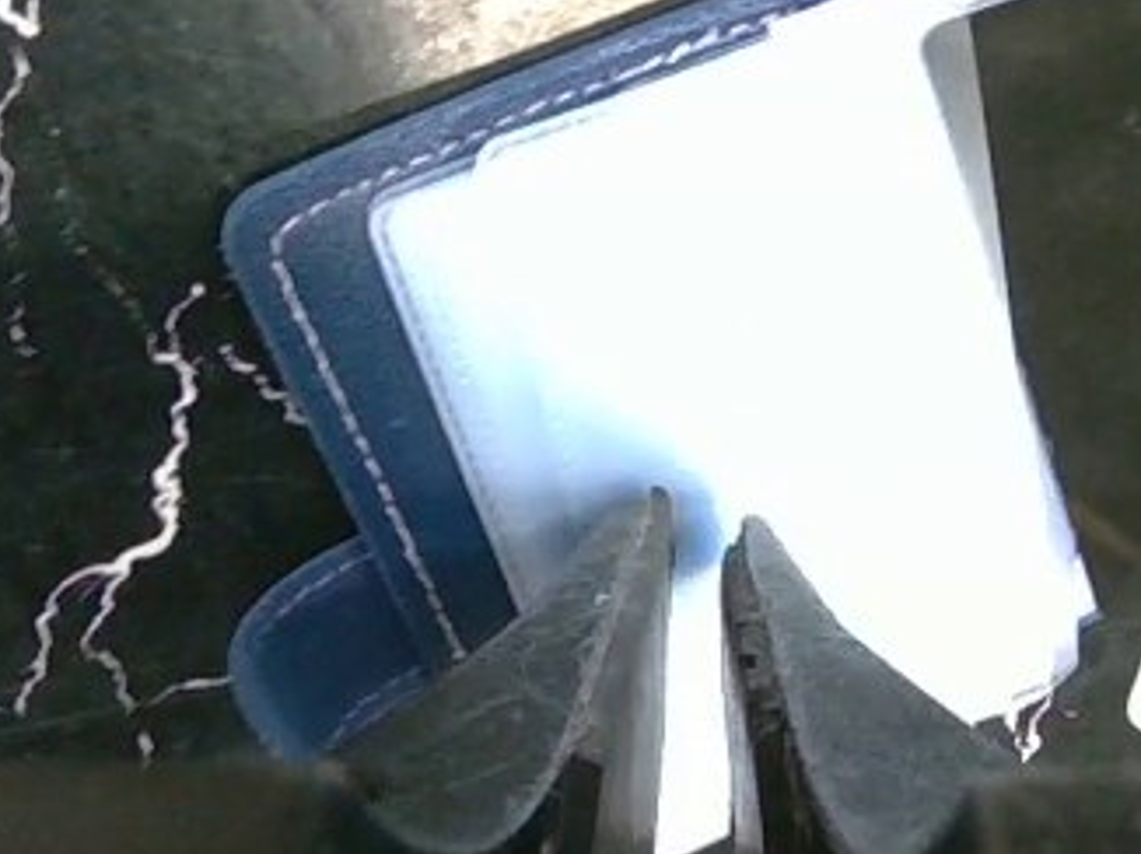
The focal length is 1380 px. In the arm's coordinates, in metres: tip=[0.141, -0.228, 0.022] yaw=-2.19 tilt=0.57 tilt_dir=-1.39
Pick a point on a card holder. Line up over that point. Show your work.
Card holder: pixel (768, 285)
Spot straight below the gripper: (675, 521)
Error right in the image: about 0.011 m
Error up in the image: about 0.026 m
Image right, in the arm's axes = (cos(yaw), sin(yaw)) = (cos(-2.19), sin(-2.19)) = (-0.580, -0.814)
Image up, in the arm's axes = (-sin(yaw), cos(yaw)) = (0.814, -0.580)
Move = error right * image right + error up * image up = 0.011 * (-0.580, -0.814) + 0.026 * (0.814, -0.580) = (0.015, -0.024) m
New position = tip + move = (0.141, -0.228) + (0.015, -0.024) = (0.156, -0.252) m
Distance to move = sqrt(0.015^2 + (-0.024)^2) = 0.028 m
Lined up before moving (within 0.02 m)? 0.028 >= 0.02, so no
